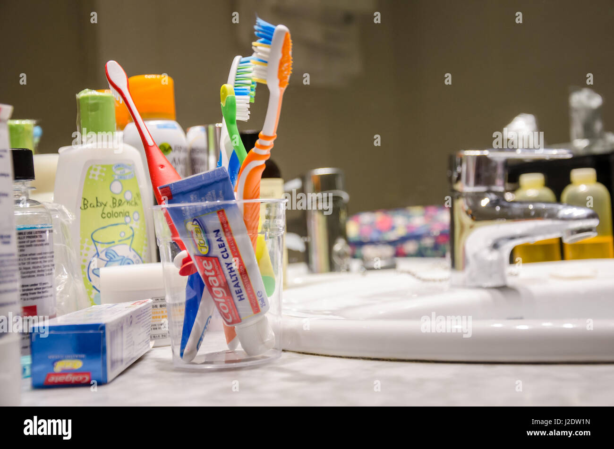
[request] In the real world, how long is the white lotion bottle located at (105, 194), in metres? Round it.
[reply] 0.14m
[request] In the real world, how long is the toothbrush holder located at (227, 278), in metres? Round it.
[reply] 0.09m
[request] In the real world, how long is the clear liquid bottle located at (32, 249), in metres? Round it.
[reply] 0.13m
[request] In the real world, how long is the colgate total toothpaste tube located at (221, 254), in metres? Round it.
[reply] 0.10m
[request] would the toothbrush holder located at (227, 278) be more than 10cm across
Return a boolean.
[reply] False
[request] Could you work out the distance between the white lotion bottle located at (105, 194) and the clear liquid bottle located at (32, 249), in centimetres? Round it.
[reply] 9cm
